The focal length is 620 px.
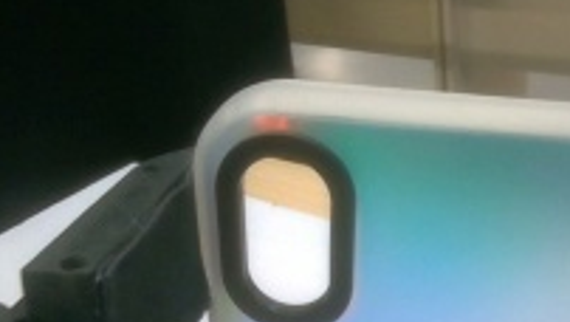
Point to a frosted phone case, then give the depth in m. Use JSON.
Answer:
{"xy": [469, 295], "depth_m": 0.079}

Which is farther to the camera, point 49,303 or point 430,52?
point 430,52

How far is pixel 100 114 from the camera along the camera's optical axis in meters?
1.456

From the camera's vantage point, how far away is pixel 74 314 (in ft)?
0.238

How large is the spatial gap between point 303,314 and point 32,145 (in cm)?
133.4

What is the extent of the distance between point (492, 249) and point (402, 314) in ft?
0.052

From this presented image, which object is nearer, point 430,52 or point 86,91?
point 86,91

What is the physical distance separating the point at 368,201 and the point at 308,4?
1991 millimetres

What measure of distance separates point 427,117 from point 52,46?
1.372 meters

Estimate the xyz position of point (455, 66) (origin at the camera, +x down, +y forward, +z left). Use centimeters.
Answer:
(-27.7, 173.9, -50.1)

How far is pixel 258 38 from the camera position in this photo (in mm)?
1490

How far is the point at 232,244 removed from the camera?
0.085 meters

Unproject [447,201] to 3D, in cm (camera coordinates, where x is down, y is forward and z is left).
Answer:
(0.5, 7.4, -2.0)

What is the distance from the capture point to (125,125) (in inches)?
59.89

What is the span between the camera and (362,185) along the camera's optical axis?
0.076 m

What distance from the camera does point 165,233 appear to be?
0.084 metres

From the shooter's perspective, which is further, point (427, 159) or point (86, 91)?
point (86, 91)

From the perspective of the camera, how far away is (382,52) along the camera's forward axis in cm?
188.5
